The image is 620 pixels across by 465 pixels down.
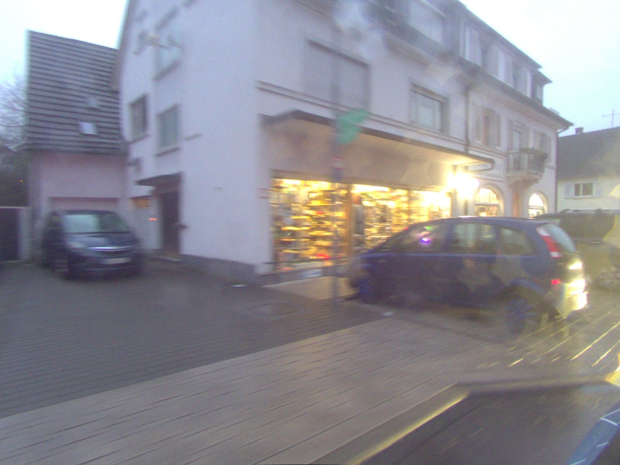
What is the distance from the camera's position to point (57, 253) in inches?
355

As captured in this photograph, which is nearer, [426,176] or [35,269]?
[35,269]

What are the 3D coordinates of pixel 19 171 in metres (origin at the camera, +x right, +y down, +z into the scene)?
(-12.78, -2.56, 16.68)

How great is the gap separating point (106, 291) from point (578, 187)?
4003cm

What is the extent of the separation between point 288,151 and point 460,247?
15.5ft

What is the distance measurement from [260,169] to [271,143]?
0.70m

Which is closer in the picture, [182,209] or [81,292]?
[81,292]

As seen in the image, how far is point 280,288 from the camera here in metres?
8.11

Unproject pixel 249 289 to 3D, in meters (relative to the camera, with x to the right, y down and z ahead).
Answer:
(-1.29, 1.18, 8.23)

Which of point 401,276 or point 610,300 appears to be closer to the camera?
point 401,276

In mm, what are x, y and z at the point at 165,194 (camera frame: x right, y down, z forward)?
(-4912, -1244, 13023)

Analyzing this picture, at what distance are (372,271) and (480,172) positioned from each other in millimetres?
11291

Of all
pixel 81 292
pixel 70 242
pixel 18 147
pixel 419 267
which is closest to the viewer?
pixel 419 267

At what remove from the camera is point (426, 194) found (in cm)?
1603

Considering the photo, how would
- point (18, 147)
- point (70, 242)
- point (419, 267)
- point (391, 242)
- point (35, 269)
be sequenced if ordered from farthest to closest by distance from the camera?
point (18, 147) > point (35, 269) > point (70, 242) > point (391, 242) > point (419, 267)

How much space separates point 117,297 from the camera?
709 centimetres

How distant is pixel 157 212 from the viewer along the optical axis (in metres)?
13.2

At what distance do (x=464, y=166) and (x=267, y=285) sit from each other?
412 inches

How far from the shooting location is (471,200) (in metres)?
15.8

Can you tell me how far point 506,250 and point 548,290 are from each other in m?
0.75

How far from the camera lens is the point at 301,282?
29.1ft

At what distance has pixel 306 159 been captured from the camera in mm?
9650

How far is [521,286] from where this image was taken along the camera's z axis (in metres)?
5.66
